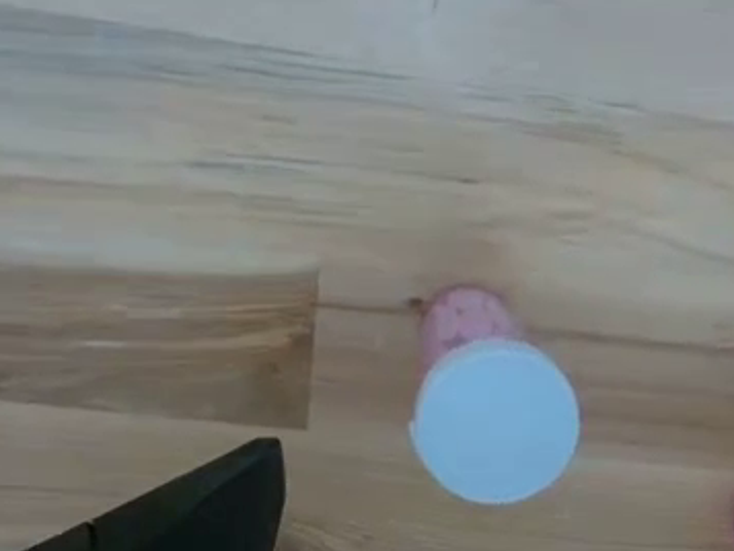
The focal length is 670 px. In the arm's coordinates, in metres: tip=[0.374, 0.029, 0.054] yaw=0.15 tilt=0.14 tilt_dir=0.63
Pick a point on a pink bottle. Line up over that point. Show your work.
Pink bottle: pixel (494, 403)
Going straight down, the gripper lands at: (523, 467)
Gap right in the picture ~ -0.005 m
Gap up in the picture ~ 0.013 m
Picture right, in the arm's axes = (cos(yaw), sin(yaw)) = (cos(0.15), sin(0.15)) = (0.989, 0.149)
Picture up, in the arm's axes = (-sin(yaw), cos(yaw)) = (-0.149, 0.989)
Move = gap right * picture right + gap up * picture up = -0.005 * (0.989, 0.149) + 0.013 * (-0.149, 0.989) = (-0.007, 0.012) m
New position = tip + move = (0.374, 0.029) + (-0.007, 0.012) = (0.367, 0.041) m
Length of the move = sqrt((-0.007)**2 + 0.012**2) = 0.014 m
Lined up already (within 0.02 m)? 0.014 < 0.02, so yes
